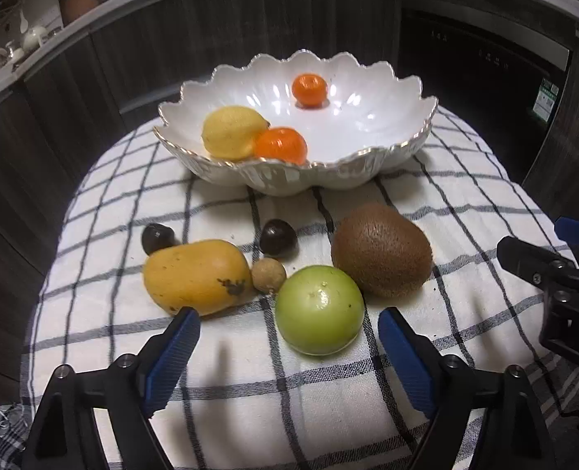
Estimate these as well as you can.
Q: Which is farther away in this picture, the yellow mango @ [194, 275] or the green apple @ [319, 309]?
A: yellow mango
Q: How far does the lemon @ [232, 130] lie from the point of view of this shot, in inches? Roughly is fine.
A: 8
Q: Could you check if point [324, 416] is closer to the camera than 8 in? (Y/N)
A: Y
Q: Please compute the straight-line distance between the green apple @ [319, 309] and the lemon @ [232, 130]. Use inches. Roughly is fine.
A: 7
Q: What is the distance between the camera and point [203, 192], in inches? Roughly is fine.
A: 9
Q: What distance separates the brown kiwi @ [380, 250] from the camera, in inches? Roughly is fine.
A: 5
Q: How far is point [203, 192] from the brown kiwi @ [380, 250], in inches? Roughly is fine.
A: 7
